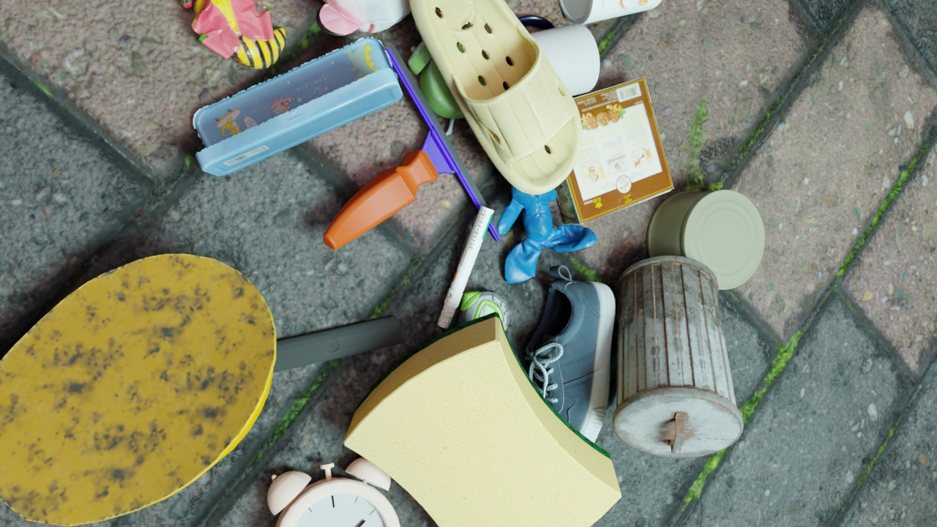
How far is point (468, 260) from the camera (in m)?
0.759
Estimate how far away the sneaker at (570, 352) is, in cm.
79.0
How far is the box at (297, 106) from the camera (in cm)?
66.0
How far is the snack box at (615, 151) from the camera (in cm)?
82.2
